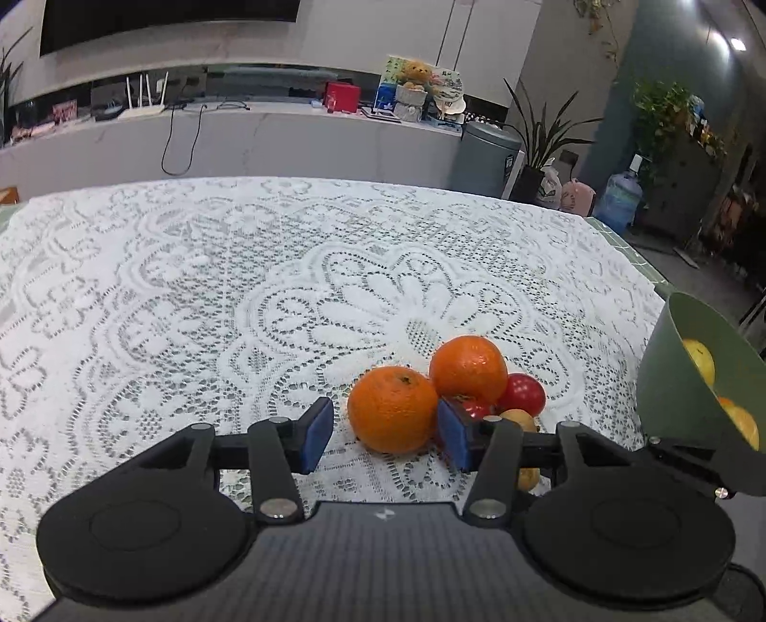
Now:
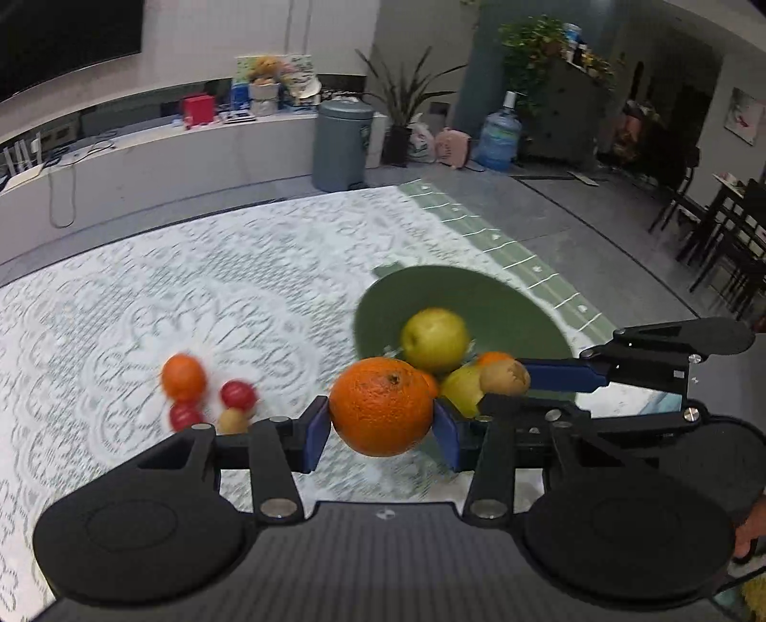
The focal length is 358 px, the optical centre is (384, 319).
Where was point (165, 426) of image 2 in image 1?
hidden
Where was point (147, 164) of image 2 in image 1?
[280, 135]
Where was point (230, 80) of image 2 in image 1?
[378, 77]
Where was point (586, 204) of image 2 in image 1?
[689, 284]
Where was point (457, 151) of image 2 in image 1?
[582, 205]
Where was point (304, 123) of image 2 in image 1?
[447, 139]
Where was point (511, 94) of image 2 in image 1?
[638, 158]
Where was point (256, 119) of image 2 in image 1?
[400, 121]
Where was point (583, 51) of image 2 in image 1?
[703, 127]
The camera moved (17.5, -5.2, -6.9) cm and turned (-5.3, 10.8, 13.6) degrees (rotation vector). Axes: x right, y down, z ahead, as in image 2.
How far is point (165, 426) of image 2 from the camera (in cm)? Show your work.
Same point in image 1: hidden, so can't triangulate
Depth by eye ≈ 25.9 cm
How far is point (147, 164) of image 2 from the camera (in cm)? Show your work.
Same point in image 1: (280, 135)
Lens distortion: too large to triangulate
Depth by eye ≈ 112.6 cm
